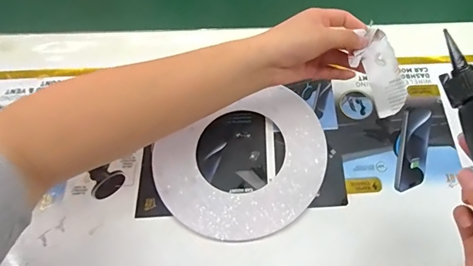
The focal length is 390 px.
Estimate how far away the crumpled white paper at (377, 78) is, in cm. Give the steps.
Edge pixels: (357, 30), (398, 112)
Physical span ≈ 9.5 cm
Span in pixels = √((398 - 357)² + (112 - 30)²) = 92 px
Distance = focal length × physical span / span in pixels = 390 × 9.5 / 92 = 40.3 cm
